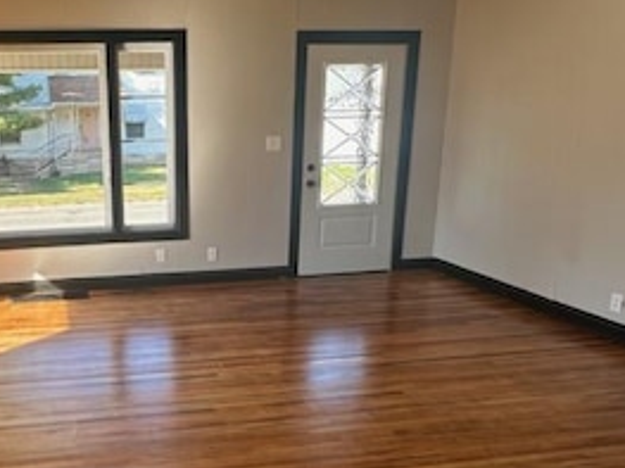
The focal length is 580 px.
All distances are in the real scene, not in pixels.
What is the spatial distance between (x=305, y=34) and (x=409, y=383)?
3.16 metres

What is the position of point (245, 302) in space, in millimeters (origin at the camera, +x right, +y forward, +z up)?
(-597, 4767, -575)

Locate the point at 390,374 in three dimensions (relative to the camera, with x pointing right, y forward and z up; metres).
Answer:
(0.40, 3.65, -0.84)

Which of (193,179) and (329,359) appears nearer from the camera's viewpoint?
(329,359)

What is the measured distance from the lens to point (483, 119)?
5.55m

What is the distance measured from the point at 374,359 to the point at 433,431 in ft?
2.81

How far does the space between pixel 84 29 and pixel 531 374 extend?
3.99 meters

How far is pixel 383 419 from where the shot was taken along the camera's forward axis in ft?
10.1

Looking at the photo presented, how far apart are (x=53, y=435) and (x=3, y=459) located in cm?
28

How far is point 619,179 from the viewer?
4412 mm

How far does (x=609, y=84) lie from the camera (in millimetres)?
4466

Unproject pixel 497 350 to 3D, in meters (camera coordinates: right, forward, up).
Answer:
(1.09, 4.18, -0.78)

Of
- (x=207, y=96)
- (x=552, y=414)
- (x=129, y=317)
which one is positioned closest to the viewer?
(x=552, y=414)

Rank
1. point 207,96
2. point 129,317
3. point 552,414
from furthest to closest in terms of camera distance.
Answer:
point 207,96 > point 129,317 > point 552,414

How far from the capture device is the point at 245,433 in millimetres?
2779

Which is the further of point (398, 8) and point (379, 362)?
point (398, 8)

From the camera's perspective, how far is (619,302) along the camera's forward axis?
4452mm

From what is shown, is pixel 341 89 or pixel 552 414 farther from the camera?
pixel 341 89

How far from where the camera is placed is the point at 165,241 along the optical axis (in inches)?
199

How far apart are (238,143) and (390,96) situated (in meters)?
1.46

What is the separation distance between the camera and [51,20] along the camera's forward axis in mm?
4383

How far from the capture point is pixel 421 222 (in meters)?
6.09

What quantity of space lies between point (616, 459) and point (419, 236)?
3.31 meters
